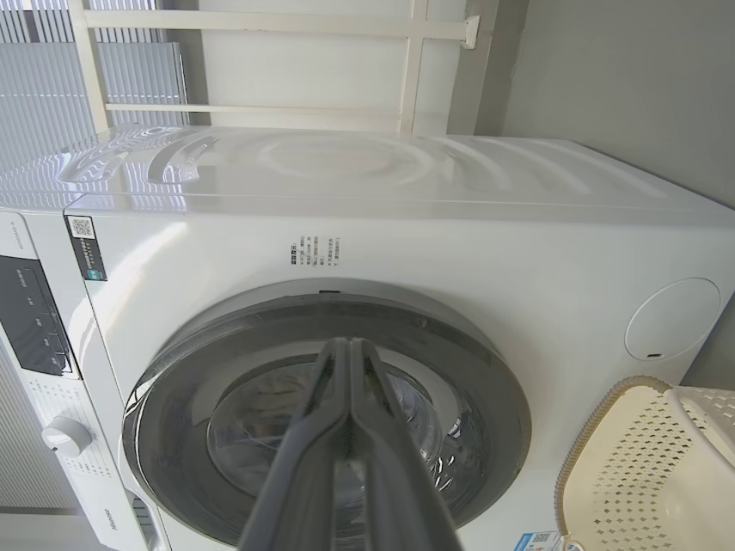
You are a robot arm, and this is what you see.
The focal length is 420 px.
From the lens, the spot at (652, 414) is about 47.5 cm away.
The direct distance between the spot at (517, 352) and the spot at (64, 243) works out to 45.5 cm.
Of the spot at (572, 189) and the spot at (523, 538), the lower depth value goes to the spot at (572, 189).
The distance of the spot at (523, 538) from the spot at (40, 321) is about 71.2 cm.
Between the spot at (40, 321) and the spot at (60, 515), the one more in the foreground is the spot at (40, 321).
